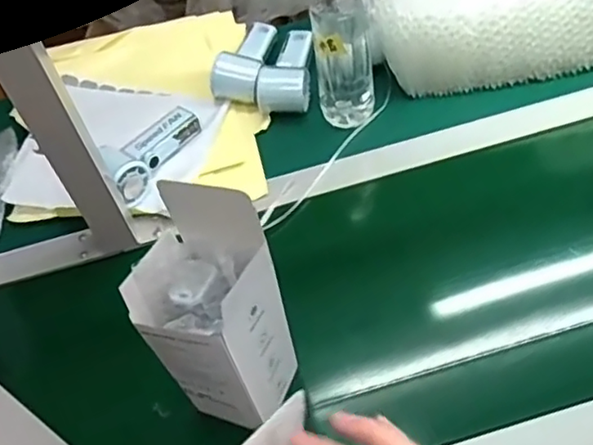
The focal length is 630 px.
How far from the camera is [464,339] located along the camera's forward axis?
4.166ft

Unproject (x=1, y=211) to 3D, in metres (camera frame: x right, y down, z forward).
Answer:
(-0.345, -0.013, 0.740)

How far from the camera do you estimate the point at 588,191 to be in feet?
3.94

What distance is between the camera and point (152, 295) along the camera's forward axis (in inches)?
17.99

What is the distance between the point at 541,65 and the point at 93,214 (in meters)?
0.55

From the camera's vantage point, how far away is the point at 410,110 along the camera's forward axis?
0.80 meters

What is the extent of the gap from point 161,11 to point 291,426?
5.399 feet

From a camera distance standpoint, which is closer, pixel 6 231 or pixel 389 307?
pixel 6 231

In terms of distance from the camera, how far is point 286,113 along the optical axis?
0.80 metres

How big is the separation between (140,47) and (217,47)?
10.5cm

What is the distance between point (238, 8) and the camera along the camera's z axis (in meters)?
1.50

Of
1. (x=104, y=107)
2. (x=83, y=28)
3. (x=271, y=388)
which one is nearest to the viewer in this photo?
(x=271, y=388)

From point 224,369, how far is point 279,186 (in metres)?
0.30

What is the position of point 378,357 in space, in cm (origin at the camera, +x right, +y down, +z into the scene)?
(16.8, 27.5, 129.3)

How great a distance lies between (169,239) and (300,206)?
267mm

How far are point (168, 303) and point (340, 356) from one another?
87.9 centimetres

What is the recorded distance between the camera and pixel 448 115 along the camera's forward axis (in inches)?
31.66

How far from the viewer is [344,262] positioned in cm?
125.8

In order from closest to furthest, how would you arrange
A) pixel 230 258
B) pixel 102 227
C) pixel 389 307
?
1. pixel 230 258
2. pixel 102 227
3. pixel 389 307

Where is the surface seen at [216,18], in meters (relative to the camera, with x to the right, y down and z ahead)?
(-0.112, -0.286, 0.886)

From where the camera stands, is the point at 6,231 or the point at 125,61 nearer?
the point at 6,231

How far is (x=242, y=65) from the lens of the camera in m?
0.79
